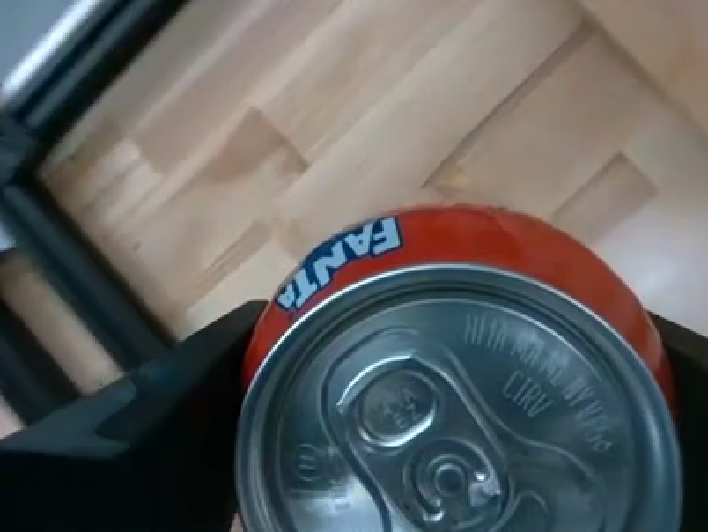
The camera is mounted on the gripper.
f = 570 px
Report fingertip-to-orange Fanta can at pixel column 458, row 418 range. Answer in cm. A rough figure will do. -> 4 cm
